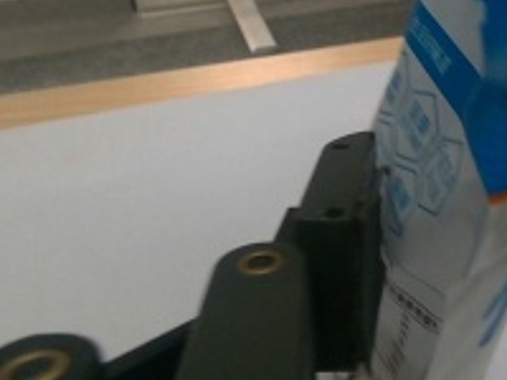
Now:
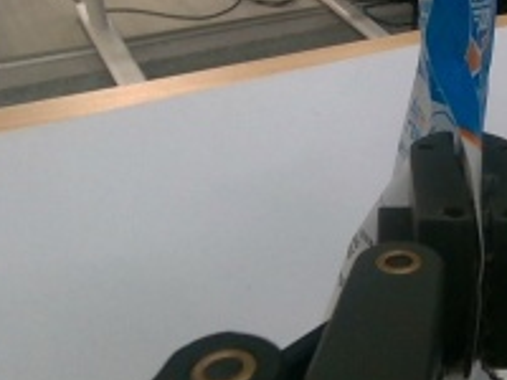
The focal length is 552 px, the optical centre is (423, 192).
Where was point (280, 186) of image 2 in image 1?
hidden
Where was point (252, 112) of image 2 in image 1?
hidden
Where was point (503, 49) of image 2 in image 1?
out of view
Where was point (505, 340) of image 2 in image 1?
on the gripper
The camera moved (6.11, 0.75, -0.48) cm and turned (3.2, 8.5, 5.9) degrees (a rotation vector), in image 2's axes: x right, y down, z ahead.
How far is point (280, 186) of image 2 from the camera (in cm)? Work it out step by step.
Same point in image 1: hidden, so can't triangulate
Depth ≈ 30.3 cm
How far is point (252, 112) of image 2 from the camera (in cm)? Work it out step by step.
Same point in image 1: hidden, so can't triangulate
Depth ≈ 34.6 cm
